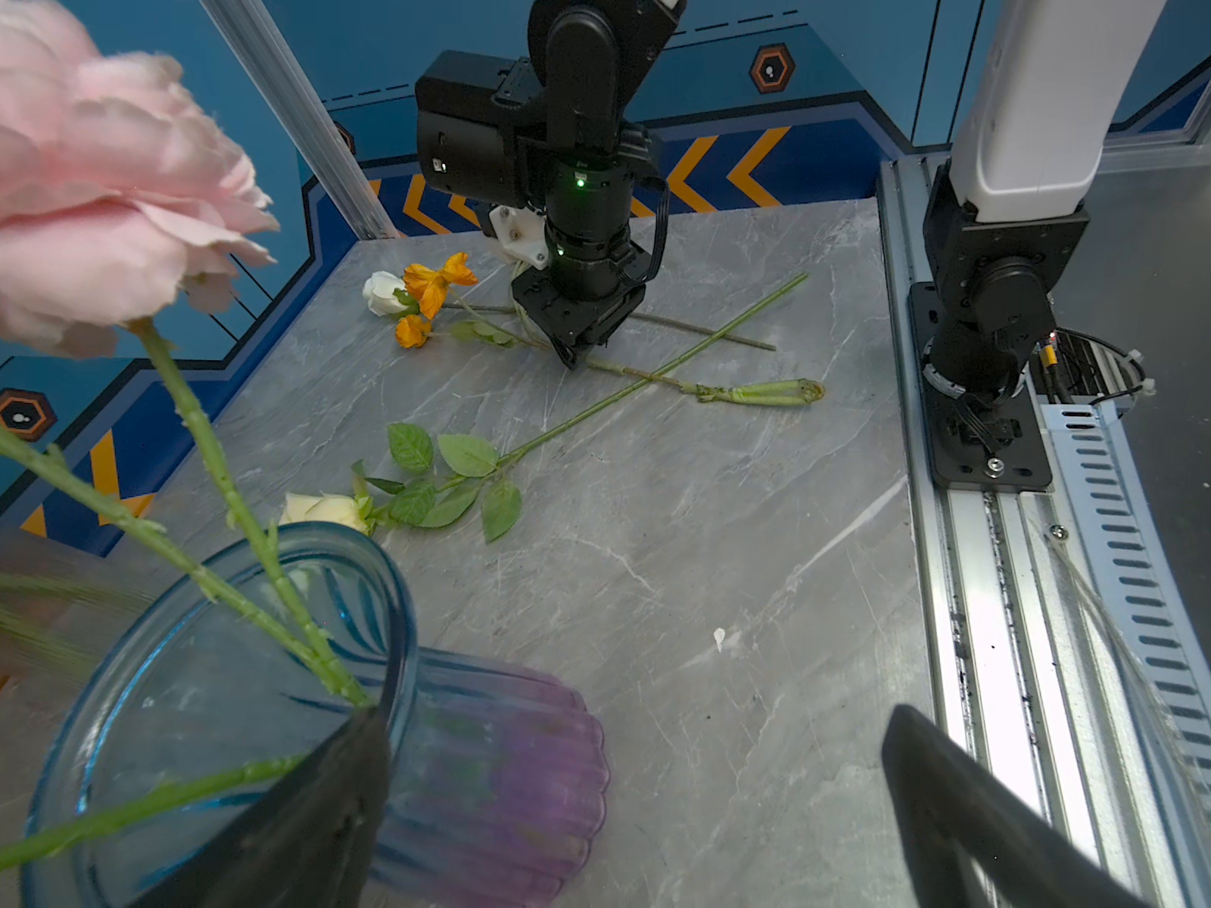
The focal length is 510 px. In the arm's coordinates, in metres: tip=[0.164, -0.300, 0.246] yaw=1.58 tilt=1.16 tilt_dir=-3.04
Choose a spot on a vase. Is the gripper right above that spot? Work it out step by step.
Vase: at (198, 698)
Where the gripper would land: (725, 833)
Gap right in the image ≈ -0.144 m
Gap up in the image ≈ 0.023 m
Image right, in the arm's axes = (cos(yaw), sin(yaw)) = (cos(1.58), sin(1.58)) = (-0.009, 1.000)
Image up, in the arm's axes = (-sin(yaw), cos(yaw)) = (-1.000, -0.009)
Move = gap right × image right + gap up × image up = -0.144 × (-0.009, 1.000) + 0.023 × (-1.000, -0.009) = (-0.022, -0.144) m
Target = tip + move = (0.164, -0.300) + (-0.022, -0.144) = (0.142, -0.444) m
Length of the move = √((-0.022)² + (-0.144)²) = 0.146 m
Lined up (within 0.02 m)? 0.146 ≥ 0.02, so no
